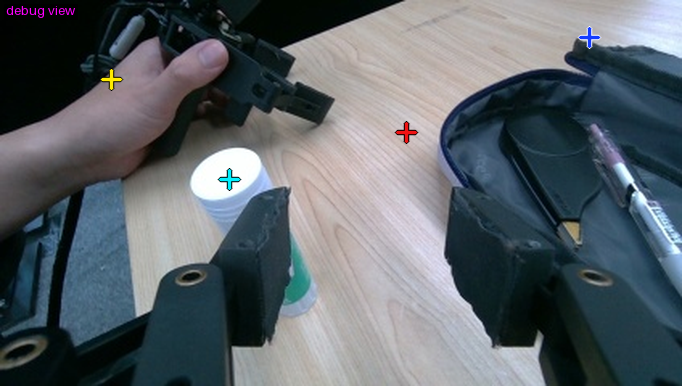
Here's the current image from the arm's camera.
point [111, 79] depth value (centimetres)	25
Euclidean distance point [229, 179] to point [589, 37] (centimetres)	36
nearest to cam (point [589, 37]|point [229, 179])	point [229, 179]
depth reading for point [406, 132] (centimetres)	27
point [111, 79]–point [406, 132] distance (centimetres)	22
